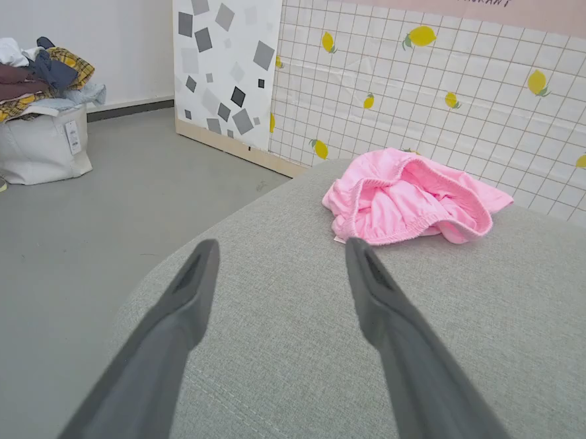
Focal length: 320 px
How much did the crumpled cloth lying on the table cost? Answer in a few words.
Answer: Can't tell from the photo.
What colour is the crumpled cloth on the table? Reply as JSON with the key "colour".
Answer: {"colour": "pink"}
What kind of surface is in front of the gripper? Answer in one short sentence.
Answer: It is a grey, speckled tabletop with a curved edge.
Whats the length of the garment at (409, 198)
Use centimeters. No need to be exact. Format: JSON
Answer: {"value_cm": 23}
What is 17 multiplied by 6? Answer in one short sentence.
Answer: 17 multiplied by 6 is 102.
